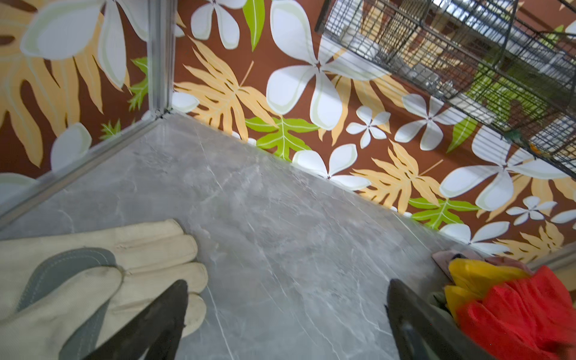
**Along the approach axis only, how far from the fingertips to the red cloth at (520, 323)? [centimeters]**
approx. 10.5 centimeters

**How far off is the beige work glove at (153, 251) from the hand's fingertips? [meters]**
approx. 0.235 meters

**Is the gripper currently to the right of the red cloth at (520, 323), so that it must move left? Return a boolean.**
false

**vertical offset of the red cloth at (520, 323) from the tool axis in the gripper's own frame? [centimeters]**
down: 21.5 centimeters

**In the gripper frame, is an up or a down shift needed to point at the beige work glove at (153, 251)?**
down

